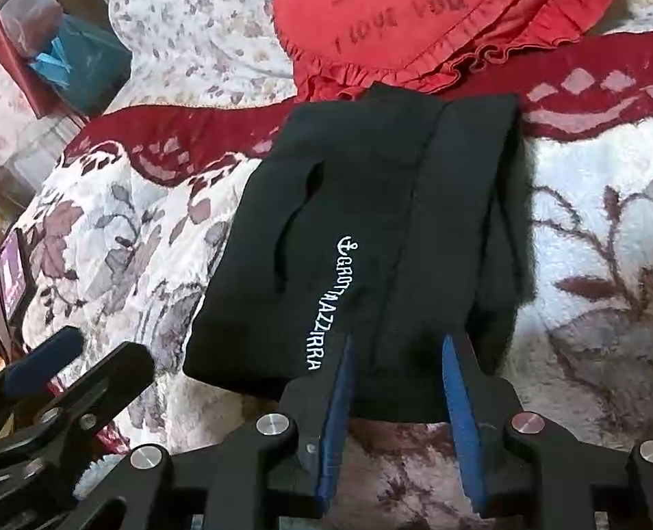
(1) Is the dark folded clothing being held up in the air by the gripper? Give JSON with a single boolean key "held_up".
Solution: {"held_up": false}
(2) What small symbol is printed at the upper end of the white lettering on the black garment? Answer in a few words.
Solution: An anchor
(3) The spot at pixel [238, 83] and the pants at [380, 251]: which of them is farther from the lens?
Solution: That would be the spot at pixel [238, 83].
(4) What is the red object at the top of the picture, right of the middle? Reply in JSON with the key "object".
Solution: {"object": "ruffle-edged cushion"}
